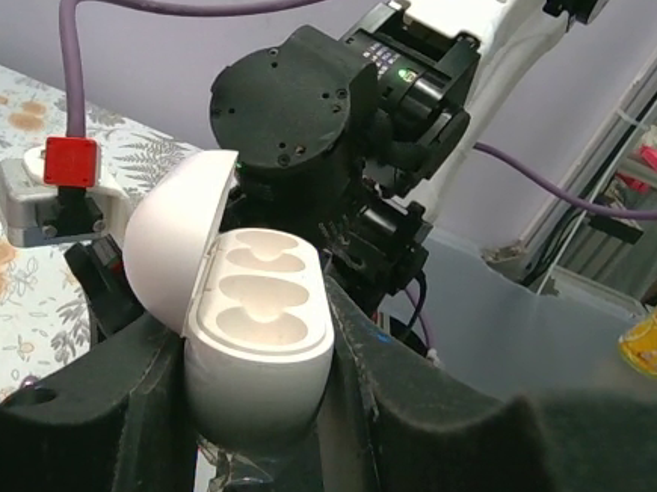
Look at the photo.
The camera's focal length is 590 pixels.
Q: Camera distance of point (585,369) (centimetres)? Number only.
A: 71.4
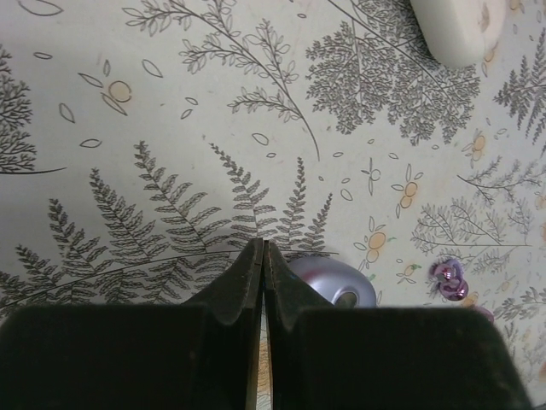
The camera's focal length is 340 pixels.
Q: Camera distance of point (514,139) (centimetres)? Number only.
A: 22.9
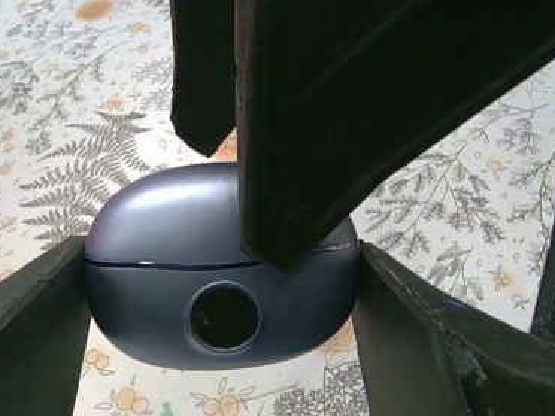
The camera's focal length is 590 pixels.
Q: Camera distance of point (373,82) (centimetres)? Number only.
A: 10.5
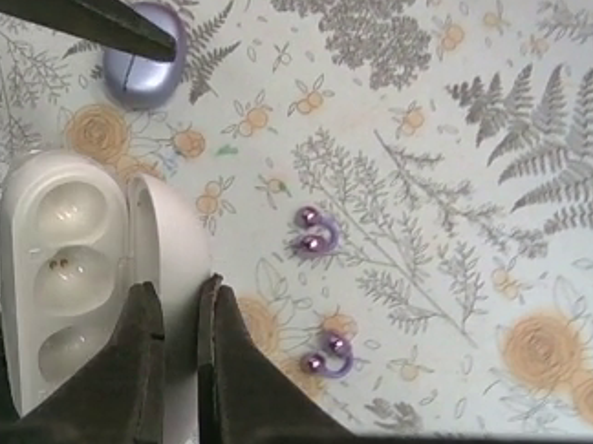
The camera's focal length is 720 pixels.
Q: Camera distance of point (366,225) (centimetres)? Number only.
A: 43.6
